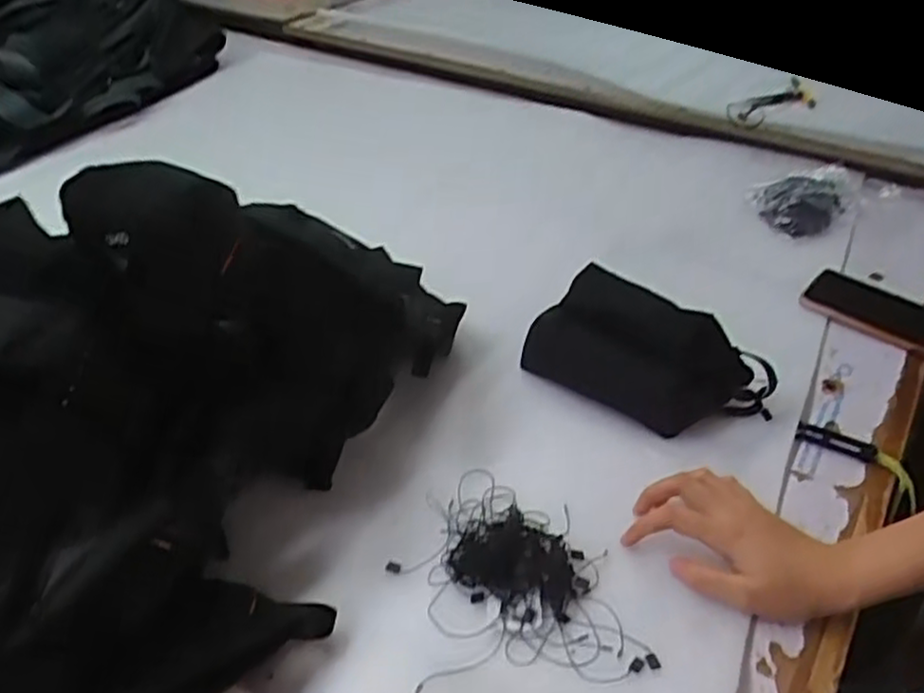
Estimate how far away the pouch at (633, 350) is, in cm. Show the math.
Edges: (544, 310), (770, 419)
Physical size ~ 22.5 cm
Size in the image = sqrt((770 - 544)**2 + (419 - 310)**2) = 251 px
Focal length ~ 740 px
Distance = focal length * physical size / size in the image = 740 * 22.5 / 251 = 66.3 cm
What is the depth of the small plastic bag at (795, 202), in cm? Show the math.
Edges: (758, 216), (852, 182)
Physical size ~ 13.0 cm
Size in the image = sqrt((852 - 758)**2 + (216 - 182)**2) = 100 px
Distance = focal length * physical size / size in the image = 740 * 13.0 / 100 = 96.2 cm
